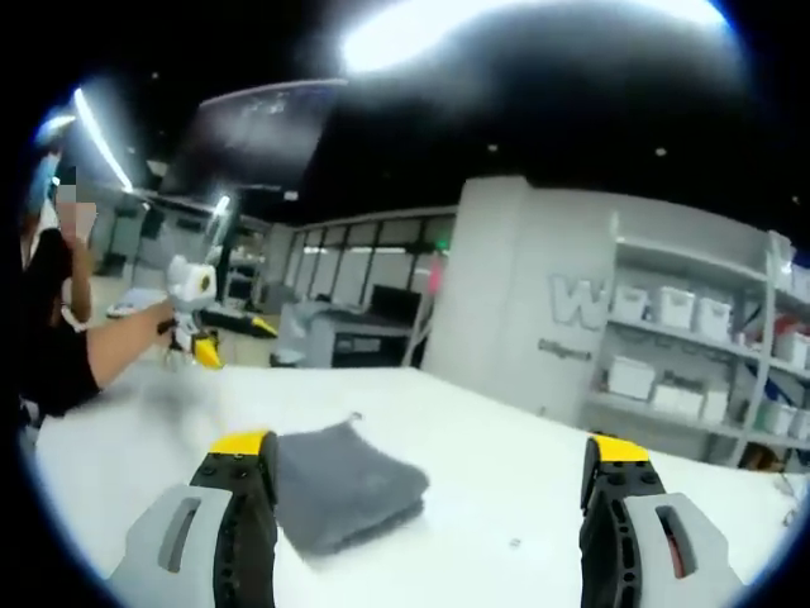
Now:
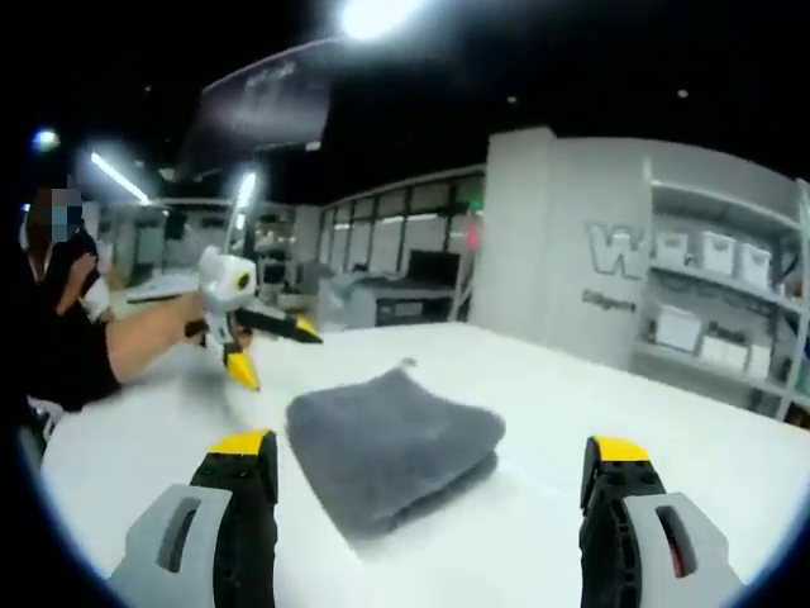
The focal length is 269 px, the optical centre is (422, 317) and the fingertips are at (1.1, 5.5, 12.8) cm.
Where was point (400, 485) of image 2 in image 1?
[344, 517]
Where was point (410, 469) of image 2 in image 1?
[352, 505]
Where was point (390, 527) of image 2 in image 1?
[335, 551]
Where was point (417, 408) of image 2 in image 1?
[359, 456]
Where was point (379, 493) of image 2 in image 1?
[328, 521]
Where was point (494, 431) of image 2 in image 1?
[420, 483]
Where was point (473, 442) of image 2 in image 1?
[403, 491]
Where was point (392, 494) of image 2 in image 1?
[338, 524]
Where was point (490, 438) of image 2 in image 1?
[416, 489]
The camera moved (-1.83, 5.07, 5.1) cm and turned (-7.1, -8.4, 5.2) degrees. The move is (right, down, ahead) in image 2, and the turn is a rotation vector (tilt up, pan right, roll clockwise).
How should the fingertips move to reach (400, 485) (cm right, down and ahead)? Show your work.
Same point in image 1: (344, 517)
Lens distortion: too large to triangulate
Depth by eye ~ 17.4 cm
Right of the camera ~ -1.7 cm
Down from the camera ~ 12.7 cm
Offset = (right, down, depth) - fingertips = (-1.7, 12.7, 17.4) - (1.1, 5.5, 12.8) = (-2.8, 7.2, 4.6) cm
Is that point where the fingertips would close? no
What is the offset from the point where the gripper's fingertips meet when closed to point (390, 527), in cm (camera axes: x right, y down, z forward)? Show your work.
Same point in image 1: (335, 551)
Lens distortion: too large to triangulate
Depth by eye ~ 16.7 cm
Right of the camera ~ -2.6 cm
Down from the camera ~ 17.0 cm
Offset = (right, down, depth) - fingertips = (-2.6, 17.0, 16.7) - (1.1, 5.5, 12.8) = (-3.7, 11.5, 3.9) cm
Is that point where the fingertips would close? no
